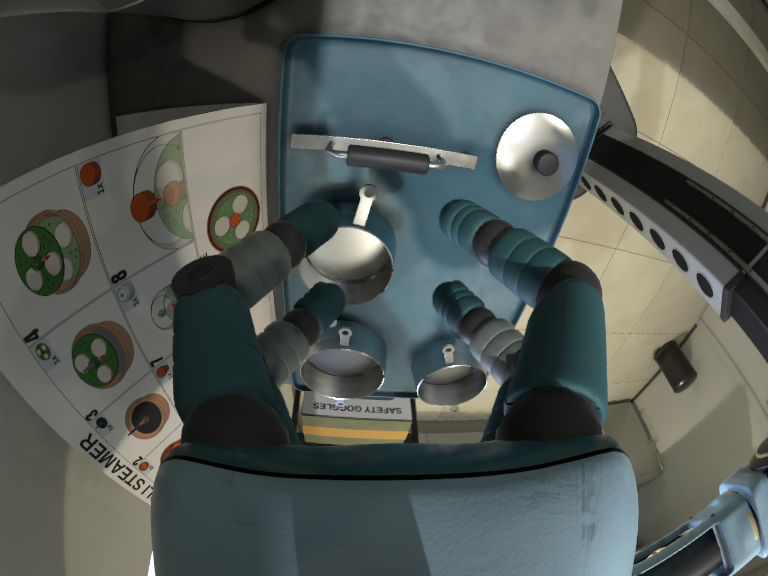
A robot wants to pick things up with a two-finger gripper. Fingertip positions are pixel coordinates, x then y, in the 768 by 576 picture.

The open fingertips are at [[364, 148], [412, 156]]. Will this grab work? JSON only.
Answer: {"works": false, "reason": "too_narrow"}

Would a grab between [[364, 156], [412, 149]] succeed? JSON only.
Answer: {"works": false, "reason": "too_narrow"}

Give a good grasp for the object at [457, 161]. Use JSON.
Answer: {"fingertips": [[383, 173], [390, 131]]}

